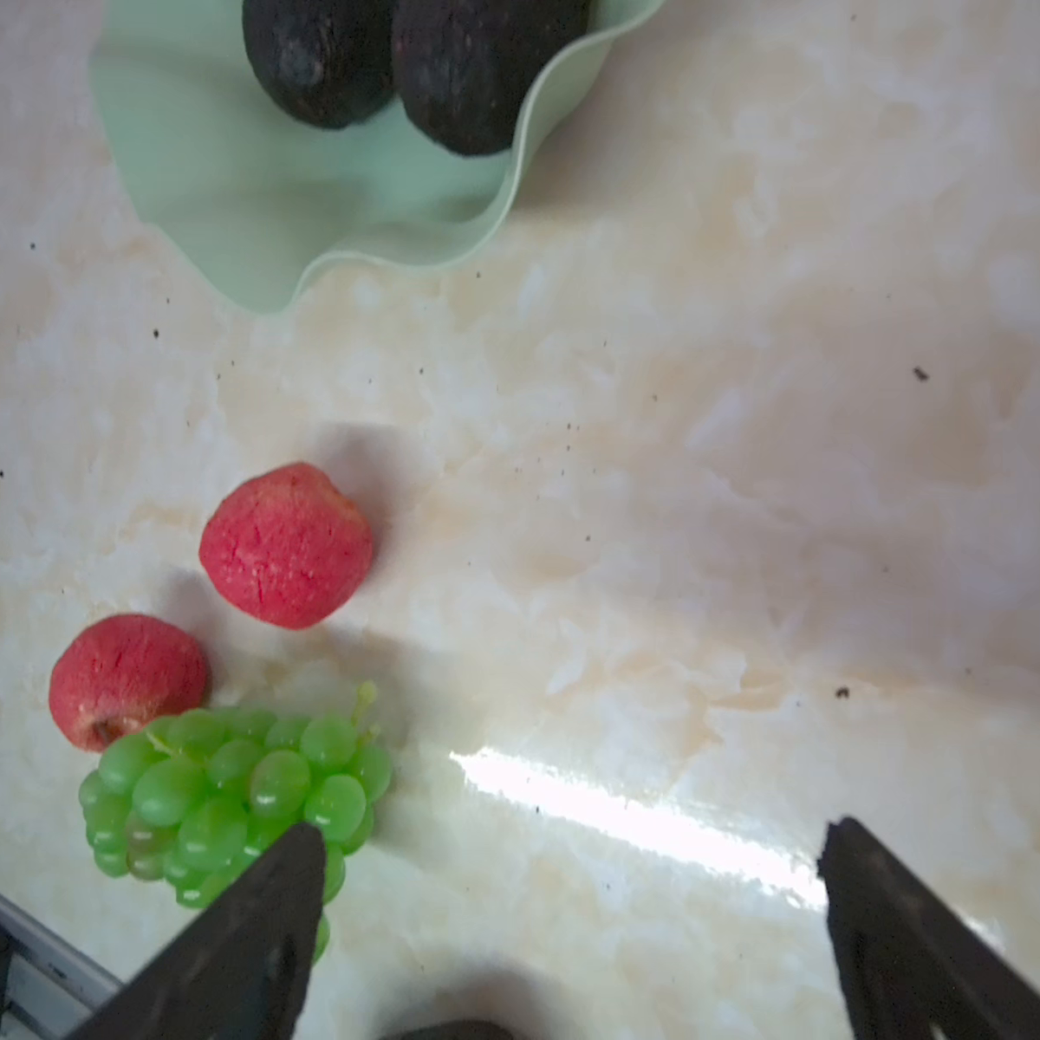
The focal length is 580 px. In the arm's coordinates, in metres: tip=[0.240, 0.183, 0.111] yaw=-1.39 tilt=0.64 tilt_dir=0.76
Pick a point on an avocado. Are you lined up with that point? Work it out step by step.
Avocado: at (471, 48)
Spot straight below the gripper: (682, 701)
Gap right in the image ≈ -0.047 m
Gap up in the image ≈ 0.180 m
Image right, in the arm's axes = (cos(yaw), sin(yaw)) = (cos(-1.39), sin(-1.39)) = (0.180, -0.984)
Image up, in the arm's axes = (-sin(yaw), cos(yaw)) = (0.984, 0.180)
Move = gap right * image right + gap up * image up = -0.047 * (0.180, -0.984) + 0.180 * (0.984, 0.180) = (0.169, 0.079) m
New position = tip + move = (0.240, 0.183) + (0.169, 0.079) = (0.409, 0.262) m
Distance to move = sqrt(0.169^2 + 0.079^2) = 0.187 m
Lined up (within 0.02 m)? 0.187 >= 0.02, so no
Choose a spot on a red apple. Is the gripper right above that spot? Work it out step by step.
Red apple: at (131, 673)
Spot straight below the gripper: (682, 701)
Gap right in the image ≈ -0.210 m
Gap up in the image ≈ 0.003 m
Image right, in the arm's axes = (cos(yaw), sin(yaw)) = (cos(-1.39), sin(-1.39)) = (0.180, -0.984)
Image up, in the arm's axes = (-sin(yaw), cos(yaw)) = (0.984, 0.180)
Move = gap right * image right + gap up * image up = -0.210 * (0.180, -0.984) + 0.003 * (0.984, 0.180) = (-0.035, 0.207) m
New position = tip + move = (0.240, 0.183) + (-0.035, 0.207) = (0.205, 0.390) m
Distance to move = sqrt((-0.035)^2 + 0.207^2) = 0.210 m
Lined up (within 0.02 m)? 0.210 >= 0.02, so no
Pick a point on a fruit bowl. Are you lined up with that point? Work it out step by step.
Fruit bowl: at (269, 197)
Spot straight below the gripper: (682, 701)
Gap right in the image ≈ -0.155 m
Gap up in the image ≈ 0.178 m
Image right, in the arm's axes = (cos(yaw), sin(yaw)) = (cos(-1.39), sin(-1.39)) = (0.180, -0.984)
Image up, in the arm's axes = (-sin(yaw), cos(yaw)) = (0.984, 0.180)
Move = gap right * image right + gap up * image up = -0.155 * (0.180, -0.984) + 0.178 * (0.984, 0.180) = (0.147, 0.185) m
New position = tip + move = (0.240, 0.183) + (0.147, 0.185) = (0.387, 0.368) m
Distance to move = sqrt(0.147^2 + 0.185^2) = 0.236 m
Lined up (within 0.02 m)? 0.236 >= 0.02, so no
